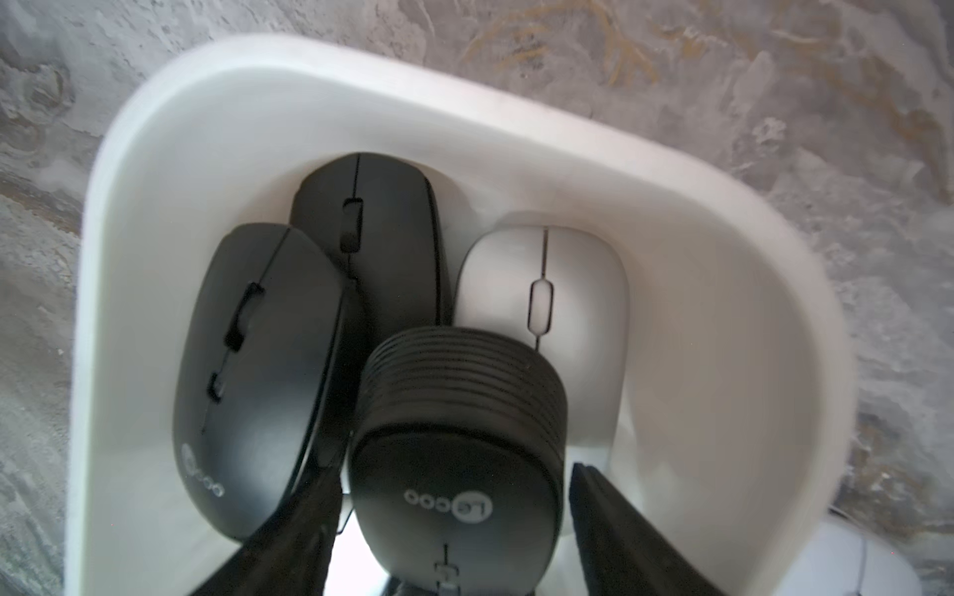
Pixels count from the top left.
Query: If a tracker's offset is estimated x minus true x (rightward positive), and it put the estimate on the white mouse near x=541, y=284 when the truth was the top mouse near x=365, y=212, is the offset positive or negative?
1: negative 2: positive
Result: 2: positive
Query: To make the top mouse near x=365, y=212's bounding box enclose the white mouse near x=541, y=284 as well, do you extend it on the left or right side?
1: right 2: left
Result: 1: right
